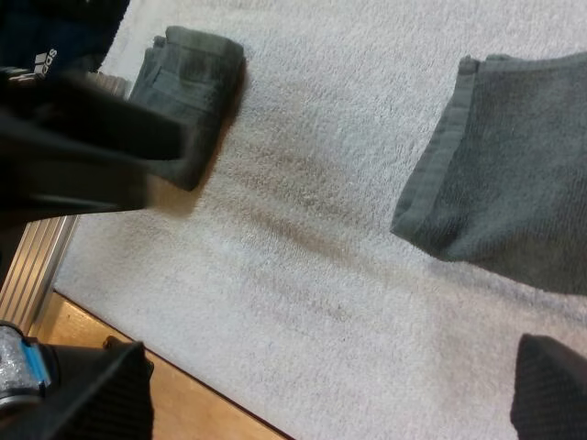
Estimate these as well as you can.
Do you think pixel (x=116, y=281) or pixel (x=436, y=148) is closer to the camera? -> pixel (x=436, y=148)
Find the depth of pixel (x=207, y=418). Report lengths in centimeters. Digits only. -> 48.4
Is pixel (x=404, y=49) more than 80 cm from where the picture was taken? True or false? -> False
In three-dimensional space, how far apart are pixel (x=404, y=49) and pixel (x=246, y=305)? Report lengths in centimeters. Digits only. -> 25.5
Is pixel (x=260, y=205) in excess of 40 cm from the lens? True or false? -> True
